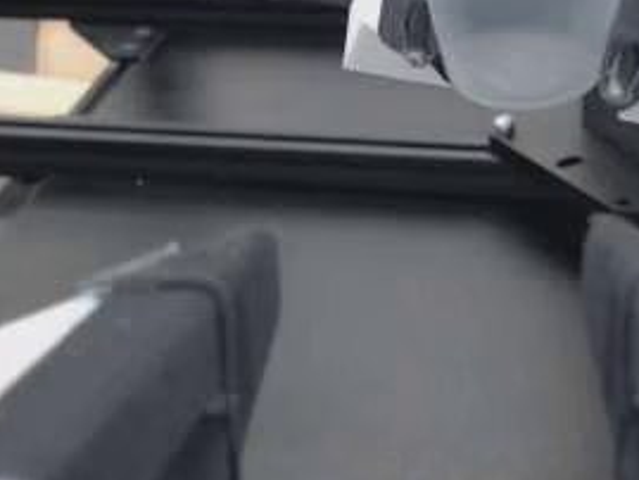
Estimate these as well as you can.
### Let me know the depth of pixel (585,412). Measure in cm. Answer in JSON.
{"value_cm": 51.6}

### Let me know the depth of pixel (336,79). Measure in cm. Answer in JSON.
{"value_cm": 79.3}

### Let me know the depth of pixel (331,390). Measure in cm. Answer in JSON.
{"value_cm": 54.0}

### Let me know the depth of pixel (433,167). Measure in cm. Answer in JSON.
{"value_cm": 66.7}

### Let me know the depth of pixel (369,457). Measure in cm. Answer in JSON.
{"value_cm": 50.3}

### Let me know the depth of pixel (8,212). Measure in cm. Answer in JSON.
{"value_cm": 69.1}

